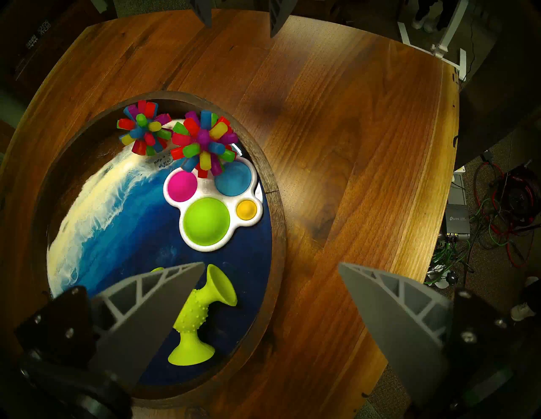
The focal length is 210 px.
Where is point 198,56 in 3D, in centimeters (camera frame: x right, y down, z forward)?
(-13.3, -28.7, 34.4)

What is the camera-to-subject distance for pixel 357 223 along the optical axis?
25.2 cm

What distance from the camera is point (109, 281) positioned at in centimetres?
25.5

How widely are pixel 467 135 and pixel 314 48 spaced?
31.3cm

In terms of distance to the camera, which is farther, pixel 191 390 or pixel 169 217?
pixel 169 217

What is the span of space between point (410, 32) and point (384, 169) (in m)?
1.840

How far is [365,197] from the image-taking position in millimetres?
258

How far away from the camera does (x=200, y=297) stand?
0.681 ft

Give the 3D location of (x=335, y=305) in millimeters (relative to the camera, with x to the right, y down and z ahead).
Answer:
(78, 112, 234)

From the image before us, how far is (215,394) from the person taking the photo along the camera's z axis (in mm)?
222

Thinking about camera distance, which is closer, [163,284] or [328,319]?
[163,284]

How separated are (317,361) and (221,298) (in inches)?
5.50

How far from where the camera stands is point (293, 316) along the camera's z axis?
0.775 ft

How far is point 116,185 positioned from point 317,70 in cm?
36.2

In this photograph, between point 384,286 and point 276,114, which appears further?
point 276,114

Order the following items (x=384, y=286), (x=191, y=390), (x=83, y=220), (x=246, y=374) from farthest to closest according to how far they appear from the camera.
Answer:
(x=83, y=220) → (x=246, y=374) → (x=191, y=390) → (x=384, y=286)

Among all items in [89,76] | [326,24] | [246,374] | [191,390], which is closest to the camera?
[191,390]

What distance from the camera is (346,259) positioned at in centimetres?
24.4

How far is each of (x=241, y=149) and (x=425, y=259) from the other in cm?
27.1

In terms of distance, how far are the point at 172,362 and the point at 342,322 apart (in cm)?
18.9

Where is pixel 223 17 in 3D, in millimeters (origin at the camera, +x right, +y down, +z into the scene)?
(-99, -411, 368)

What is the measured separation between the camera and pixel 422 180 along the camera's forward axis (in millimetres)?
253

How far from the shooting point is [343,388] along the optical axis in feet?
0.687
